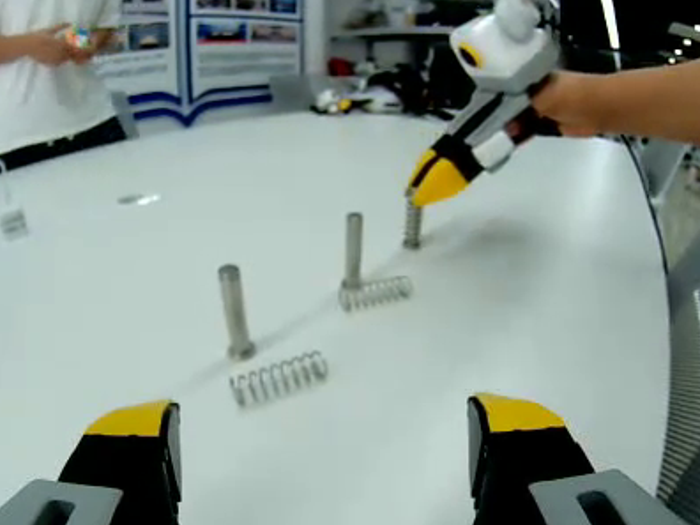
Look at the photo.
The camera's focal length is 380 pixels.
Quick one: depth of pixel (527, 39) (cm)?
23
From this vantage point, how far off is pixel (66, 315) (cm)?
22
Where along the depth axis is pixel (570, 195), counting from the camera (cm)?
53
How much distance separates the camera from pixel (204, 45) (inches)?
77
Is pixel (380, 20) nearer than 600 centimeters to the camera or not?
Yes
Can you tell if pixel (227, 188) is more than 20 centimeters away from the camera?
Yes
